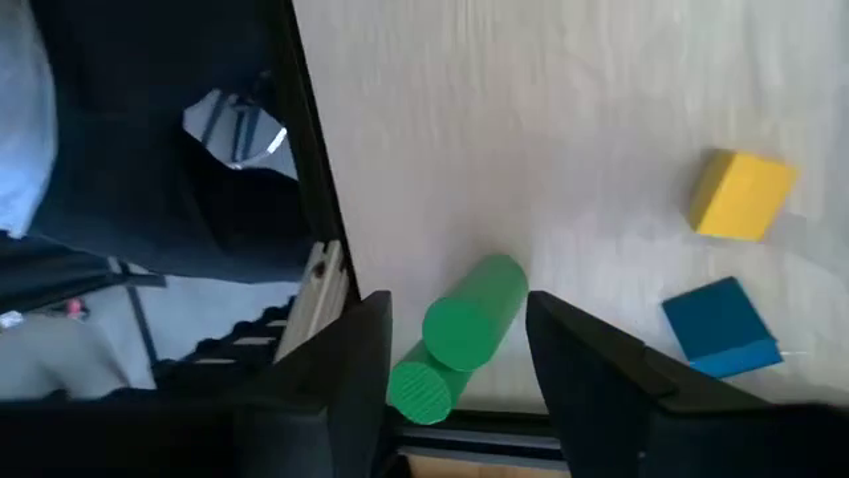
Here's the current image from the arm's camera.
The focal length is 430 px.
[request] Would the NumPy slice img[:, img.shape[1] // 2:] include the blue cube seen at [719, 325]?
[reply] Yes
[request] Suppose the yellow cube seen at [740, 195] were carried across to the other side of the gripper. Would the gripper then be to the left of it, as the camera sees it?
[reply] No
